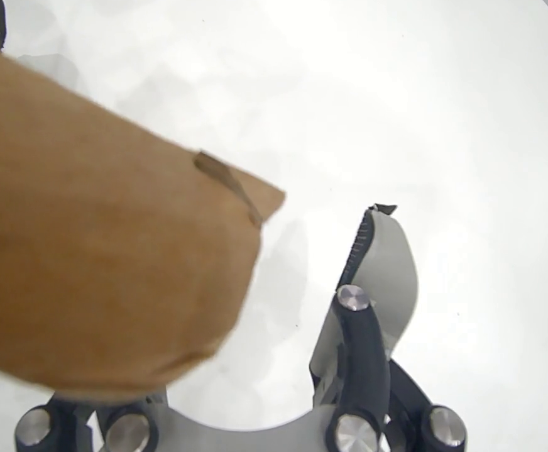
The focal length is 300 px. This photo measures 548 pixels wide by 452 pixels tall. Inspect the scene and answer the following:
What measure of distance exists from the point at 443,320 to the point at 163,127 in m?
0.244

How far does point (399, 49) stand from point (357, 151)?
0.076 meters

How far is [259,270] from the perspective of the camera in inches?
7.67

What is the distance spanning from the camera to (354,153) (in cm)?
20.3

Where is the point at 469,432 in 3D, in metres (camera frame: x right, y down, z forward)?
(0.170, 0.179, 0.255)

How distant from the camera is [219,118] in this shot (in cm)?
18.0

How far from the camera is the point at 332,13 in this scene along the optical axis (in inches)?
7.50

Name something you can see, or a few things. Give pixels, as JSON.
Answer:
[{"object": "carton", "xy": [22, 251]}]

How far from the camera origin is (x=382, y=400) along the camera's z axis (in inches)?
2.62

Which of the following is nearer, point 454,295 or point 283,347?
point 283,347

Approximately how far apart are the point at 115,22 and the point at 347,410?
21.1 centimetres

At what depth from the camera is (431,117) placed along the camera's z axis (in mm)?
215

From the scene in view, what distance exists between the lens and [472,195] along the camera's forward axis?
230mm

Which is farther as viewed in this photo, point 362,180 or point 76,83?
point 362,180

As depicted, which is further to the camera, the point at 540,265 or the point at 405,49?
the point at 540,265

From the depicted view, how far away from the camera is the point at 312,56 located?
19.0cm

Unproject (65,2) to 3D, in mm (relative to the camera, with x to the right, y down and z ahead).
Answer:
(-116, -125, 153)

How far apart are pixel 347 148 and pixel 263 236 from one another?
0.080 meters
